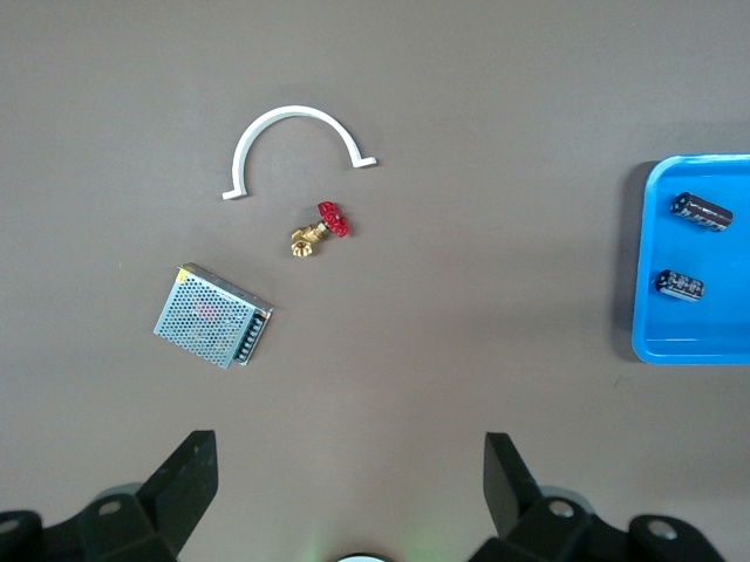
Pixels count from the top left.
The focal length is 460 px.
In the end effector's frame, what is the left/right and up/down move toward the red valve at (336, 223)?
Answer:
Left by 0.042 m; up by 0.105 m.
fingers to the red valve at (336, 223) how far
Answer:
0.421 m.
